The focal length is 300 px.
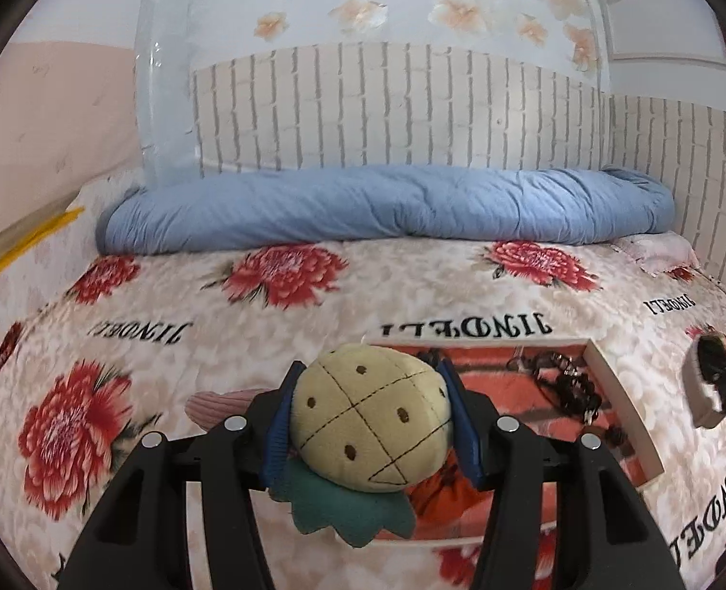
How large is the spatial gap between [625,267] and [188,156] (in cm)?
154.9

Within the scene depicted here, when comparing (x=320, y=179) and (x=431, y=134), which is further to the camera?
(x=431, y=134)

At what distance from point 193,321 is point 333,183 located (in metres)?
0.478

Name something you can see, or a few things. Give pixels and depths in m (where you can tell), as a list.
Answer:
- tray (625, 416)
- plush pineapple (371, 423): 0.081 m

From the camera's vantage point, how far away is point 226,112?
880mm

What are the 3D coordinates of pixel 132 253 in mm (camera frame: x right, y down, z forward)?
(-713, -125, 703)

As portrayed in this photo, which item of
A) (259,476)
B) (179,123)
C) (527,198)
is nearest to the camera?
(259,476)

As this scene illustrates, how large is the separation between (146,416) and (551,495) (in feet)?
1.463

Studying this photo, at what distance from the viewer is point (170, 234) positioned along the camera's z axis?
66.6 centimetres

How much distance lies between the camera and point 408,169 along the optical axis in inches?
31.89

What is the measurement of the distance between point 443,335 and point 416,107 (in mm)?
902

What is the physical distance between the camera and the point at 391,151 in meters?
1.002

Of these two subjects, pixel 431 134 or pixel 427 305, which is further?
pixel 431 134

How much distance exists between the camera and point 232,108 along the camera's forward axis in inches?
34.44

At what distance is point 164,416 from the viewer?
271 millimetres

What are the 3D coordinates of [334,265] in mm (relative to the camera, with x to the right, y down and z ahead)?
(-58, -61, 612)

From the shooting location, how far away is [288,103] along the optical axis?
88.9 cm

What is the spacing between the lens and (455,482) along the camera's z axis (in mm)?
189
